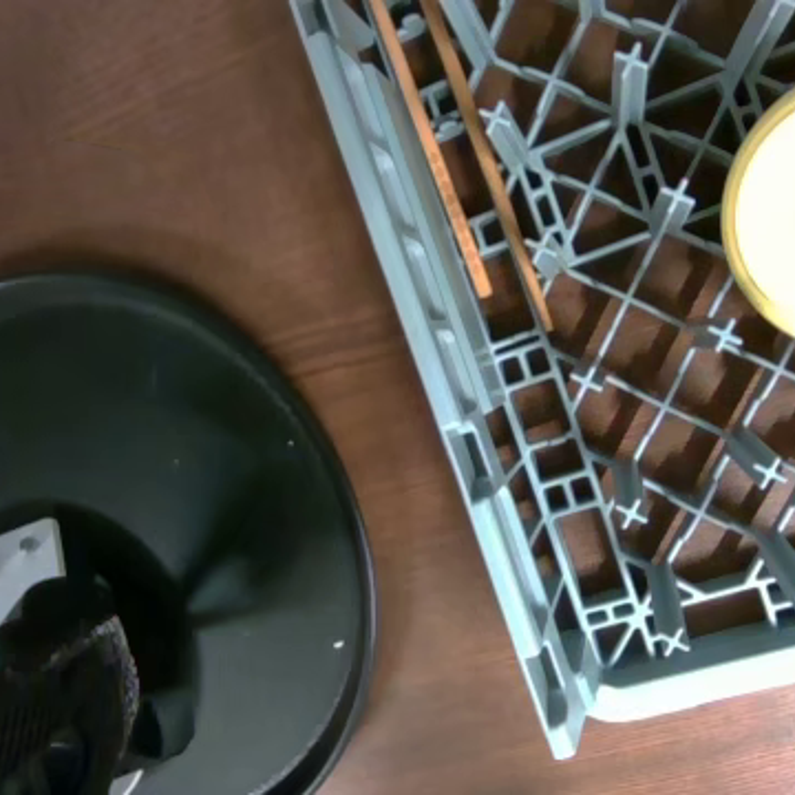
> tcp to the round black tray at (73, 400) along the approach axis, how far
31.1 cm.
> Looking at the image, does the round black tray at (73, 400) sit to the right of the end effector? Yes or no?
No.
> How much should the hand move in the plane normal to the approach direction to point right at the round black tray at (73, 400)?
23.7 cm to the left; 10.8 cm down.
